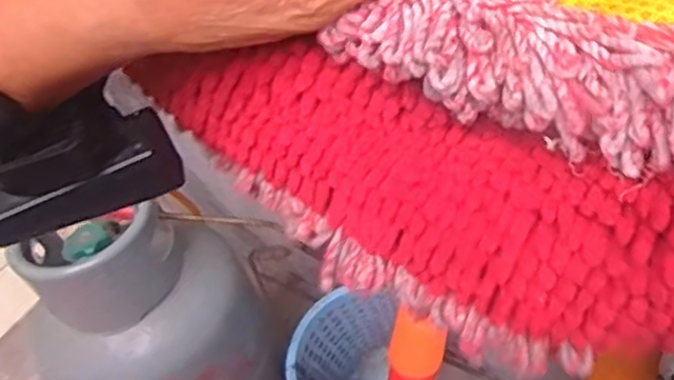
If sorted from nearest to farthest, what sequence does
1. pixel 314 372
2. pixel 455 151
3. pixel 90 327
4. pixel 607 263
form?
pixel 607 263 → pixel 455 151 → pixel 90 327 → pixel 314 372

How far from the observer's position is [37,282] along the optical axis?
0.985 meters

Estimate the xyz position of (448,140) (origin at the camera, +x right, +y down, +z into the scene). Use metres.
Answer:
(0.041, -0.018, 0.245)

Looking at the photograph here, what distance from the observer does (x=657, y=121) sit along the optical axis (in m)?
0.182

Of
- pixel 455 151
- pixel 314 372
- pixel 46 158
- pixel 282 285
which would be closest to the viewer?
pixel 455 151

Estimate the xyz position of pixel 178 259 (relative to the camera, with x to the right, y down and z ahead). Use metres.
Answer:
(-0.220, 0.095, 1.109)

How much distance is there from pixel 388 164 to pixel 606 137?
9.2cm

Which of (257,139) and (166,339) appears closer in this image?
(257,139)

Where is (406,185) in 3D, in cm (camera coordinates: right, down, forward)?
(2.7, -0.2, 25.7)

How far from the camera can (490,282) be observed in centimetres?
24.2

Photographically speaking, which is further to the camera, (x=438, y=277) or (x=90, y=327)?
(x=90, y=327)

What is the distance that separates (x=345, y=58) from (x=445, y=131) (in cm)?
4.6

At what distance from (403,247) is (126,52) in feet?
0.388

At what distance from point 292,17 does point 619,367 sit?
3.180 feet

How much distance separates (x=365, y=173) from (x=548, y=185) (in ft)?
0.246

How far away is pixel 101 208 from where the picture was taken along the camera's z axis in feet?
0.996

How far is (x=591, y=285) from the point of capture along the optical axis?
0.214m

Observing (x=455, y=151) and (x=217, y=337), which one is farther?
(x=217, y=337)

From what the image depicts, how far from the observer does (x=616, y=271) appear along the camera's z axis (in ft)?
0.674

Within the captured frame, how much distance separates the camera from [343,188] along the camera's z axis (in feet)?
0.897

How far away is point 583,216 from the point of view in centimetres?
21.2

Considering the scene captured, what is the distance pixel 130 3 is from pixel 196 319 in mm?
919

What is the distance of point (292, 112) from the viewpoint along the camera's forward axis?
0.278m
